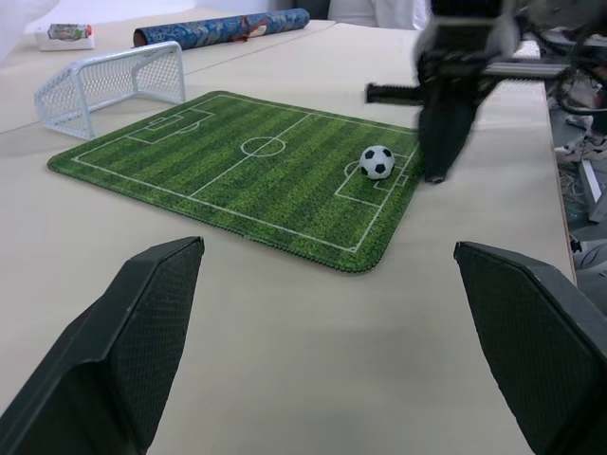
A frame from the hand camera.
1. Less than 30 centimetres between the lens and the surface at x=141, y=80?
no
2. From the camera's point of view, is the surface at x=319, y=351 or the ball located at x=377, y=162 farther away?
ball located at x=377, y=162
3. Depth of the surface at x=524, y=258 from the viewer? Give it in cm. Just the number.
8.1
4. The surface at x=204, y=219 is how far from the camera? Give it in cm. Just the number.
21.1
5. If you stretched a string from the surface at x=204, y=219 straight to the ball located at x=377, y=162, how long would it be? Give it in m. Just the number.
0.116
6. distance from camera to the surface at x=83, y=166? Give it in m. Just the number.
0.255
